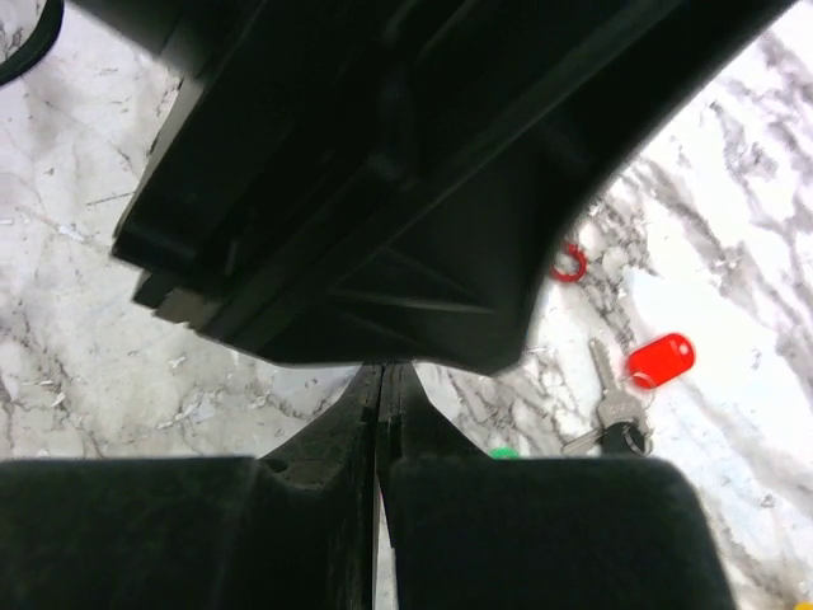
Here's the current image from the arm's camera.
Q: gripper aperture needed for the red tag located at (665, 359) (inches)? Round it.
A: I'd put it at 1 inch.
